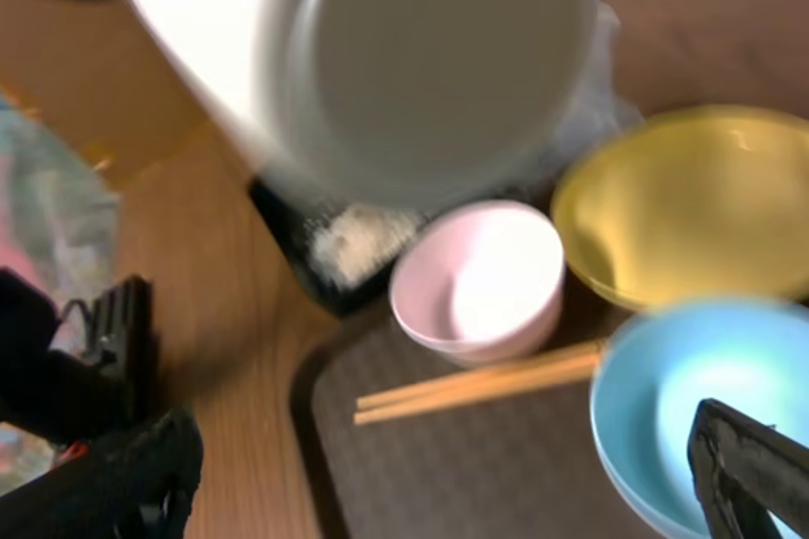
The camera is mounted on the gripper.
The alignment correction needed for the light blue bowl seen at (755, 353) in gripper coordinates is 155 mm to the right and 69 mm down.
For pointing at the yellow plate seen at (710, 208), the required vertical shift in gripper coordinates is down.
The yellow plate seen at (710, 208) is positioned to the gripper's right.
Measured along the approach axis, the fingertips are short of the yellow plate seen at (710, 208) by 262 mm.
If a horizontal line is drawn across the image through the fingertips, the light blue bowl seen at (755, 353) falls above it.
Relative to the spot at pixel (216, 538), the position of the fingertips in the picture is higher.
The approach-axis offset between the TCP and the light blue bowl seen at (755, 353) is 132 mm.
